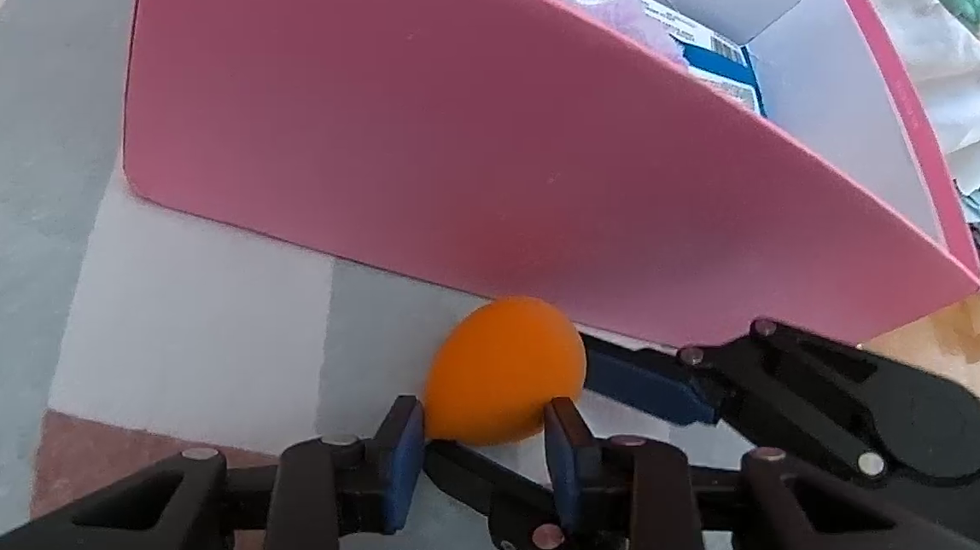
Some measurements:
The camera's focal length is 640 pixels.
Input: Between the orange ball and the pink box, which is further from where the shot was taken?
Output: orange ball
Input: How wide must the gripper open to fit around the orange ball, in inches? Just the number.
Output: 1.5
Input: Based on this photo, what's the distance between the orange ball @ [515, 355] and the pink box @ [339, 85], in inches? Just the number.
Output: 2.9
